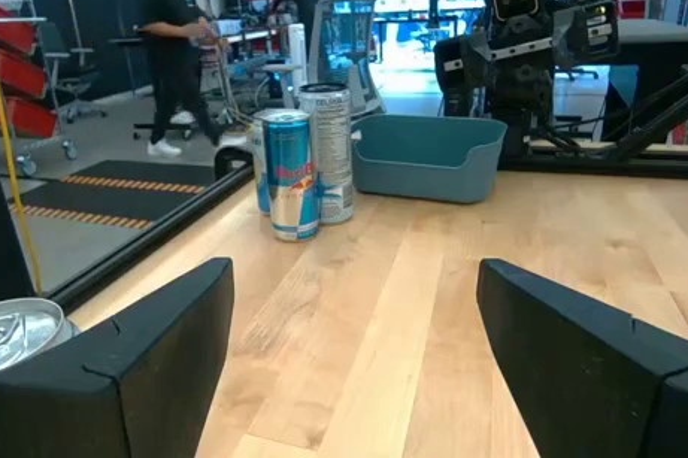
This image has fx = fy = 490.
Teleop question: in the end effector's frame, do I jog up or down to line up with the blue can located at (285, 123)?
down
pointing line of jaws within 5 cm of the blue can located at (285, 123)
no
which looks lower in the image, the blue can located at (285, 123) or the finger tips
the finger tips
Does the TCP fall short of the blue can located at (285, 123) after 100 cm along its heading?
no
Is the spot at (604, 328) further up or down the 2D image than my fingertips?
down
